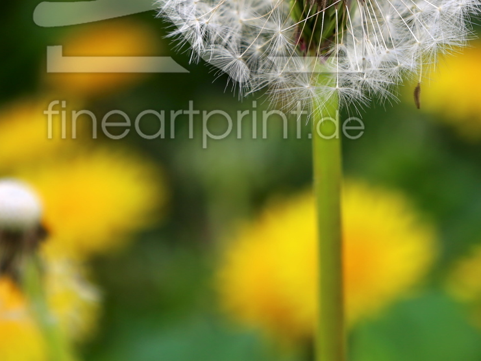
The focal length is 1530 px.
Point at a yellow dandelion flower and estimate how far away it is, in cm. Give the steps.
Location: (292, 261)
Opposite edges: (219, 291), (430, 230)
Apparent span = √((430 − 219)² + (291 − 230)²) = 220 px
Actual span ≈ 4.0 cm
Depth = focal length × actual span ÷ apparent span = 1530 × 4.0 ÷ 220 = 27.8 cm
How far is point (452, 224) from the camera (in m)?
0.32
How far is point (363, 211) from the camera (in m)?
0.29
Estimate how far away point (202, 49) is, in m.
0.19
